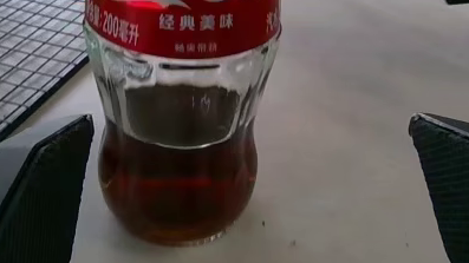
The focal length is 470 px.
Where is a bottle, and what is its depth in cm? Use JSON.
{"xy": [209, 25], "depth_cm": 11.6}
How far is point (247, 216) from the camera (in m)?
0.17
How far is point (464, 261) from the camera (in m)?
0.08
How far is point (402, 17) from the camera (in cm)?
30.4
